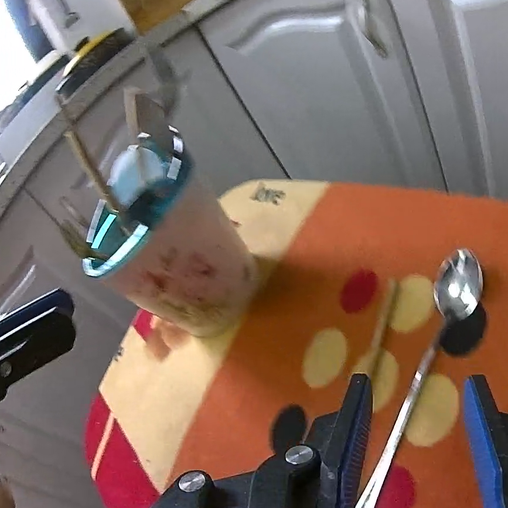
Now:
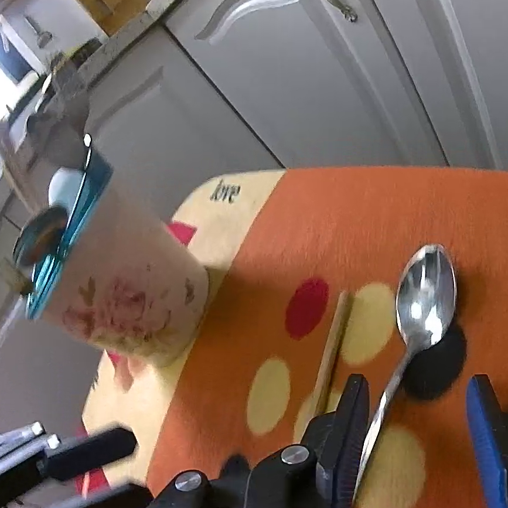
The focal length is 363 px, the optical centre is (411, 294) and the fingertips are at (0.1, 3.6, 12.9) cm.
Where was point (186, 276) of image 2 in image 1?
[244, 260]
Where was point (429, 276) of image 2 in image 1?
[464, 269]
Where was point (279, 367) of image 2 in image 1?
[335, 335]
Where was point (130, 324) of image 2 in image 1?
[194, 293]
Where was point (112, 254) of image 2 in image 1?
[194, 231]
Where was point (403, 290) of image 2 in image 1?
[443, 278]
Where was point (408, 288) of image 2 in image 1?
[446, 278]
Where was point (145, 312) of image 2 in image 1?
[210, 285]
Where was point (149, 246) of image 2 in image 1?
[221, 230]
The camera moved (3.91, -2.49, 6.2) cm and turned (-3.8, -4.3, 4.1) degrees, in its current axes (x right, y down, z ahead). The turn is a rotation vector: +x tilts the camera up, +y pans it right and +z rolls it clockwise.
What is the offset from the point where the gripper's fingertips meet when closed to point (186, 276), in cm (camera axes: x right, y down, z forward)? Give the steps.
Same point in image 1: (244, 260)
Lens distortion: too large to triangulate
Estimated depth ≈ 21.8 cm
Right of the camera ≈ -15.7 cm
Down from the camera ≈ -1.3 cm
From the fingertips = (right, down, depth) − fingertips = (-15.7, -1.3, 21.8) − (0.1, 3.6, 12.9) = (-15.8, -4.9, 8.9) cm
Between the fingers? no
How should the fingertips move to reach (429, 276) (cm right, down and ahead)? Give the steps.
Same point in image 1: (464, 269)
Lens distortion: small
Without the rotation = (464, 269) rotated by (3.8, 4.3, -4.1) degrees = (490, 239)
Shift in x = 490 − 429 = 61 px
Pixels from centre = 490 − 411 = 79 px
Depth = (focal length × move right − pixels from centre × move ahead) / shift = (363 × 3.91 − 79 × 6.2) / 61 = (1419.33 − 489.8) / 61 = 929.53 / 61 = 15.2 cm
Right of the camera = (x − centre x) × depth / focal length = (429 − 411) × 15.2 / 363 = 0.8 cm
Down from the camera = (y − centre y) × depth / focal length = (276 − 294) × 15.2 / 363 = -0.8 cm
From the fingertips = (right, down, depth) − fingertips = (0.8, -0.8, 15.2) − (0.1, 3.6, 12.9) = (0.7, -4.4, 2.3) cm
Between the fingers? no
